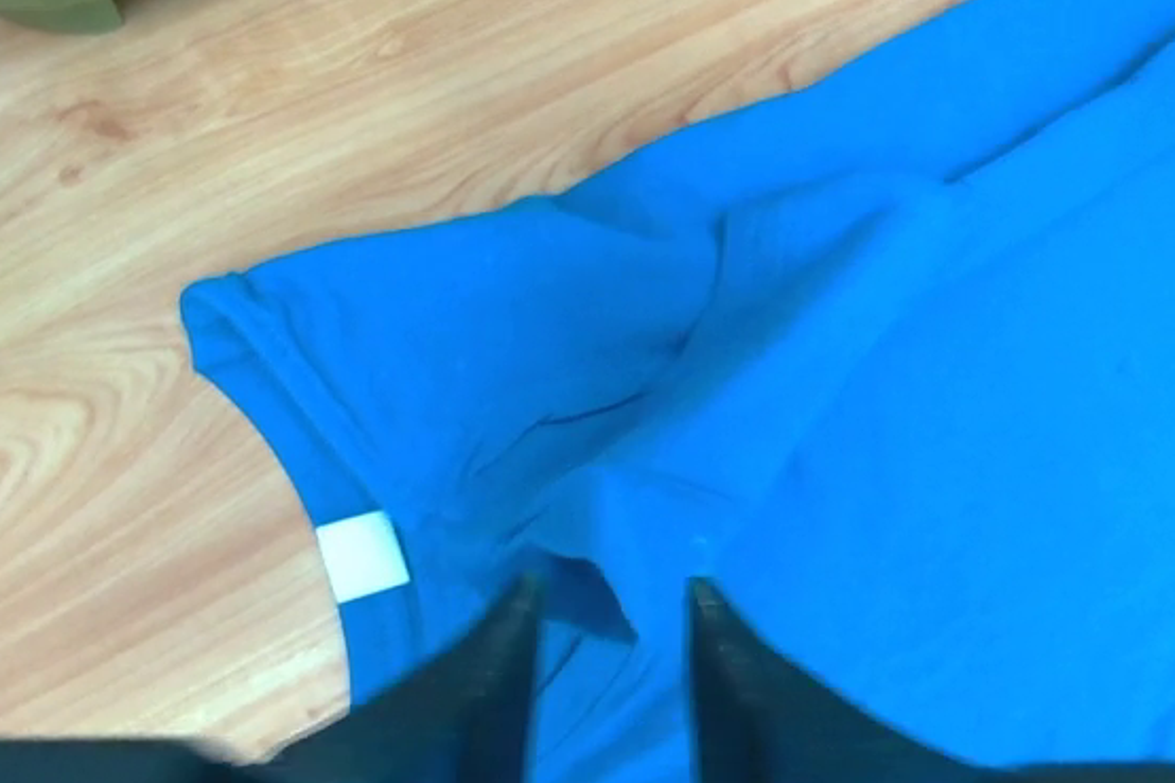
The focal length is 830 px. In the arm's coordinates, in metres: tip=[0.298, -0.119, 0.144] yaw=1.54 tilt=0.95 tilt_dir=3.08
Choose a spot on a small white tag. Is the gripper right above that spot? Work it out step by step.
Small white tag: pixel (361, 552)
Spot straight below the gripper: (598, 583)
Gap right in the image ≈ -0.078 m
Gap up in the image ≈ 0.010 m
Image right, in the arm's axes = (cos(yaw), sin(yaw)) = (cos(1.54), sin(1.54)) = (0.031, 1.000)
Image up, in the arm's axes = (-sin(yaw), cos(yaw)) = (-1.000, 0.031)
Move = gap right * image right + gap up * image up = -0.078 * (0.031, 1.000) + 0.010 * (-1.000, 0.031) = (-0.012, -0.078) m
New position = tip + move = (0.298, -0.119) + (-0.012, -0.078) = (0.286, -0.197) m
Length of the move = sqrt((-0.012)^2 + (-0.078)^2) = 0.079 m
Lined up (within 0.02 m)? 0.079 >= 0.02, so no
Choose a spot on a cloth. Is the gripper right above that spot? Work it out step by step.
Cloth: pixel (904, 351)
Spot straight below the gripper: (598, 583)
Gap right in the image ≈ 0.107 m
Gap up in the image ≈ 0.082 m
Image right, in the arm's axes = (cos(yaw), sin(yaw)) = (cos(1.54), sin(1.54)) = (0.031, 1.000)
Image up, in the arm's axes = (-sin(yaw), cos(yaw)) = (-1.000, 0.031)
Move = gap right * image right + gap up * image up = 0.107 * (0.031, 1.000) + 0.082 * (-1.000, 0.031) = (-0.079, 0.110) m
New position = tip + move = (0.298, -0.119) + (-0.079, 0.110) = (0.219, -0.009) m
Length of the move = sqrt((-0.079)^2 + 0.110^2) = 0.135 m
Lined up (within 0.02 m)? 0.135 >= 0.02, so no
